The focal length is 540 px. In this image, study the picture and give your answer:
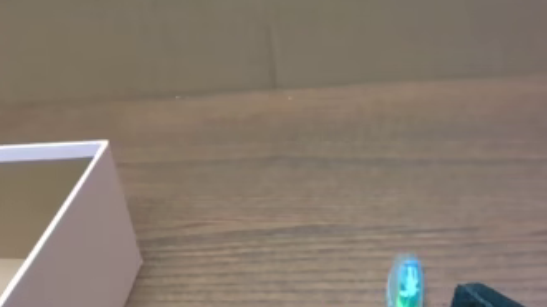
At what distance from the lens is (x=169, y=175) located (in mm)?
495

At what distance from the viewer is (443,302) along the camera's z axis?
342 millimetres

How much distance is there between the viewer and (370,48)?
0.60 metres

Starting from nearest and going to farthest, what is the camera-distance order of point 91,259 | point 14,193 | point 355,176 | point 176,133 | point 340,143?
point 91,259
point 14,193
point 355,176
point 340,143
point 176,133

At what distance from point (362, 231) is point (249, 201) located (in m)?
0.10

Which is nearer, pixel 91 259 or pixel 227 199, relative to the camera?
pixel 91 259

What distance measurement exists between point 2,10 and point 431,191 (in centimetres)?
53.0

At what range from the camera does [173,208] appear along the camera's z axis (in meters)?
0.45

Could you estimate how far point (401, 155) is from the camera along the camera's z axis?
0.49 meters

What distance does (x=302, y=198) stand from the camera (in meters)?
0.45

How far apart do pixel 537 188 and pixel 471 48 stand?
0.21 metres

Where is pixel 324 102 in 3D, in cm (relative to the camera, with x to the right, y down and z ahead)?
(5.2, -5.6, 59.5)

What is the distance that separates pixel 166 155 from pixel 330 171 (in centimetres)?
16.4

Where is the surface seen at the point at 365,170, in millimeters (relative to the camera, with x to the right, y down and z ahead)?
(75, 13, 474)

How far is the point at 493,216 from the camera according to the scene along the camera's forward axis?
0.41 metres

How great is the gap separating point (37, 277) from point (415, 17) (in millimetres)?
468

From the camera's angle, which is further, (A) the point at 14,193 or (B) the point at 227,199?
(B) the point at 227,199

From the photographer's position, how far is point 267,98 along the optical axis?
0.62 m

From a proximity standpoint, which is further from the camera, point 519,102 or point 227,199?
point 519,102

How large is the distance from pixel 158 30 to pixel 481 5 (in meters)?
0.34

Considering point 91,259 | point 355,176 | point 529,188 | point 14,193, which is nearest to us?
point 91,259

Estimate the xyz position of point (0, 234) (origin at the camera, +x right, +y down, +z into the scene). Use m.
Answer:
(-0.211, 0.064, 0.392)

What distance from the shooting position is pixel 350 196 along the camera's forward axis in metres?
0.44
